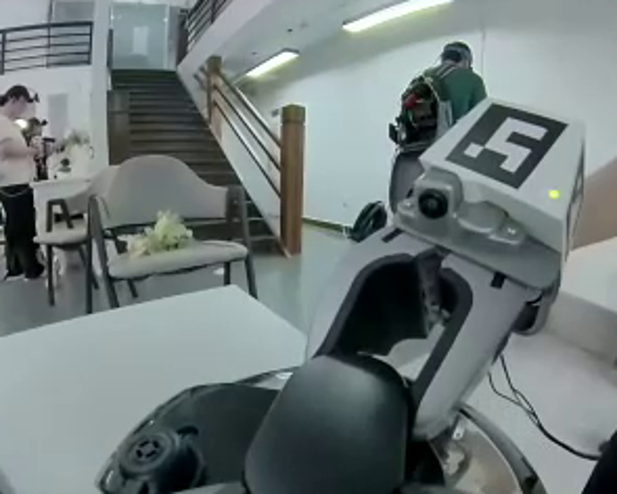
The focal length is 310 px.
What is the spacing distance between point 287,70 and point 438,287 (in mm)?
5281

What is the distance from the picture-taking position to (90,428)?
20.9 cm

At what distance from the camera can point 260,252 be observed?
9.871ft

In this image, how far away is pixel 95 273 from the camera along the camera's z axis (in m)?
2.050

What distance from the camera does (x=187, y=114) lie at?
4.208 metres

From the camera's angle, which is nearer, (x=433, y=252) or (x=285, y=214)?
(x=433, y=252)

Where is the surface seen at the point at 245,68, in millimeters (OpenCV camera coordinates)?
(-924, -2716, 4683)

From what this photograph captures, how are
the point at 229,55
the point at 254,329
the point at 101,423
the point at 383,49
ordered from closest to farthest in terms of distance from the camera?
1. the point at 101,423
2. the point at 254,329
3. the point at 383,49
4. the point at 229,55

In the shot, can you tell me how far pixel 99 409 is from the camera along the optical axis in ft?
0.771

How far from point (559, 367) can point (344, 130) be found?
340.2 cm

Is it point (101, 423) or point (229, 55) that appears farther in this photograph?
point (229, 55)

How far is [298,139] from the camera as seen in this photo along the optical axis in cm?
271.4

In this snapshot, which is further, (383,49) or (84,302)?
(383,49)

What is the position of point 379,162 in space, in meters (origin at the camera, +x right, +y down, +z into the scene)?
(0.776, -0.958, 3.559)

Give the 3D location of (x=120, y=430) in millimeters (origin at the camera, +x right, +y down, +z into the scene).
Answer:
(-160, 142, 209)

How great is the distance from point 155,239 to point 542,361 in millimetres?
2253

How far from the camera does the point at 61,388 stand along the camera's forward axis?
261mm

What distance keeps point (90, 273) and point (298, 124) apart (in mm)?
1934

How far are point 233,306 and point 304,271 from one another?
2.014m

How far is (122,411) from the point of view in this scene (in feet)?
0.762

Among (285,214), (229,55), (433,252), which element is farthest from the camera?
(229,55)

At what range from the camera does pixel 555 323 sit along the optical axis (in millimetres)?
2065
